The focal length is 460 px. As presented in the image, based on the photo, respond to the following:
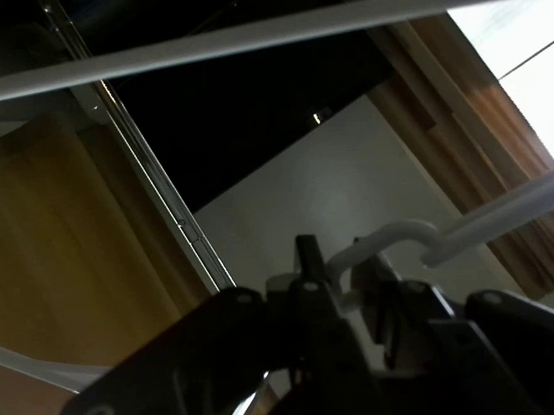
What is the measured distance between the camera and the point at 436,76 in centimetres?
200.7

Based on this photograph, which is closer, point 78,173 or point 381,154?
point 78,173

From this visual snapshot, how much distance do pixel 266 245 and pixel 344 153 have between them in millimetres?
652

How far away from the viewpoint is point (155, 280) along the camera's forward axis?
156.8 centimetres

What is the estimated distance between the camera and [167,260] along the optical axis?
177.4 cm

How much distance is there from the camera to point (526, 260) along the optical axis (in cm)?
207.8

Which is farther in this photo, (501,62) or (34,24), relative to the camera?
(501,62)

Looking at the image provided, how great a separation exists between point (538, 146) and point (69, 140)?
6.135 feet

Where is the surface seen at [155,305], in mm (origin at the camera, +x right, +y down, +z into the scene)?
(-418, 337, 1555)

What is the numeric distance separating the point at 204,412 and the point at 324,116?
1.810 meters

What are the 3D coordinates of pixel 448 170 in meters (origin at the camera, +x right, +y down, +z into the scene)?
(0.773, -0.167, 2.136)

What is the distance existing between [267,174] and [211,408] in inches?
93.26

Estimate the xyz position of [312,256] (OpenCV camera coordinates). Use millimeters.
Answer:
(11, 16, 150)

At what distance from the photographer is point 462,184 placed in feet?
7.006

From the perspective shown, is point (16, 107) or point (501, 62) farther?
point (501, 62)

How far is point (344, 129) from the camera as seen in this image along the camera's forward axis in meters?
2.315

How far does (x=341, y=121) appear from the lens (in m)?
2.313

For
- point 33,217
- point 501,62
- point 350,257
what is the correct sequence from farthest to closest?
point 501,62, point 33,217, point 350,257

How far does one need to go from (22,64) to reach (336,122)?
1.412 m

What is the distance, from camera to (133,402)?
3.26 inches

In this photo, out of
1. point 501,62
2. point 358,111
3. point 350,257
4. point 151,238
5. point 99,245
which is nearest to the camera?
point 350,257

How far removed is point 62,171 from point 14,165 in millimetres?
150

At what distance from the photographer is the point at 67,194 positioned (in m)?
1.567
